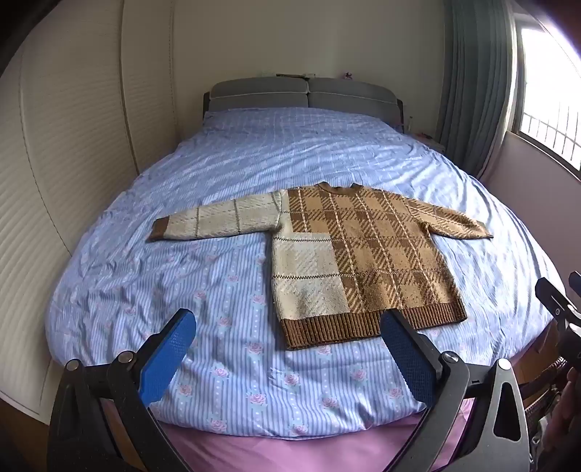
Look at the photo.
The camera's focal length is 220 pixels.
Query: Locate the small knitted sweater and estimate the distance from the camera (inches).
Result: <349, 251>, 17.6 in
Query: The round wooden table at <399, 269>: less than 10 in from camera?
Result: Not in the image.
